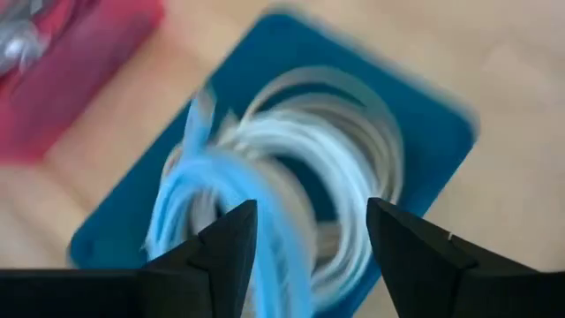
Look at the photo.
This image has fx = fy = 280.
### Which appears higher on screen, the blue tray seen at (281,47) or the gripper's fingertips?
the blue tray seen at (281,47)

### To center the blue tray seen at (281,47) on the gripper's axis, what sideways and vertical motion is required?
1.3 cm left, 6.1 cm up

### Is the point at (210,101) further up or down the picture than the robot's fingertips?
up

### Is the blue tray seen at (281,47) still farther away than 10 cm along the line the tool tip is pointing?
yes

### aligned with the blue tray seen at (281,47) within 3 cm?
no

